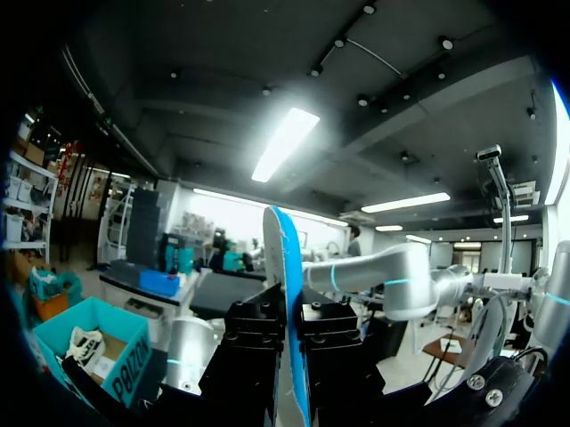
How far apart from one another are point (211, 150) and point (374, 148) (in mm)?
3353

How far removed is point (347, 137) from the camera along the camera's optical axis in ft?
8.035

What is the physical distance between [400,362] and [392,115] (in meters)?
2.882

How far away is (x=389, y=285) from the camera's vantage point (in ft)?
1.189

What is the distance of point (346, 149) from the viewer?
252.4cm

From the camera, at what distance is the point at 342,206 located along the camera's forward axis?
5497mm

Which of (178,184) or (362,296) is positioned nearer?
(362,296)

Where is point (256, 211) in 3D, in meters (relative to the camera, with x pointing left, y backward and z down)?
(0.958, -5.357, -0.213)

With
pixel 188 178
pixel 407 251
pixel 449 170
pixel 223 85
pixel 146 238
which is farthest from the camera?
pixel 188 178

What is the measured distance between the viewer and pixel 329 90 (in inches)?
73.22

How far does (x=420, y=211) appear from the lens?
15.058 ft

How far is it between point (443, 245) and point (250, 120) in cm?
688.7

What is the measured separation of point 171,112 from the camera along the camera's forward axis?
2521 mm

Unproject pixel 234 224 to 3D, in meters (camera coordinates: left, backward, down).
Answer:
(1.553, -5.107, 0.165)

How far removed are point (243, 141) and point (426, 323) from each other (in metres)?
5.064

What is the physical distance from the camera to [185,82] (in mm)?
1844

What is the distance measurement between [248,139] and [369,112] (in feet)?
7.017

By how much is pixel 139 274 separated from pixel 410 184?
14.319ft

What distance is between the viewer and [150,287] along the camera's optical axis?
1.067 m

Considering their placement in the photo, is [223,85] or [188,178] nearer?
[223,85]

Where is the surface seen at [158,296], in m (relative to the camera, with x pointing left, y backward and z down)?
(0.940, -1.010, 0.555)

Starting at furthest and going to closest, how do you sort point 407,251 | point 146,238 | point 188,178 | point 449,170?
point 188,178 > point 449,170 > point 146,238 > point 407,251

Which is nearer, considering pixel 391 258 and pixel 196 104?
pixel 391 258
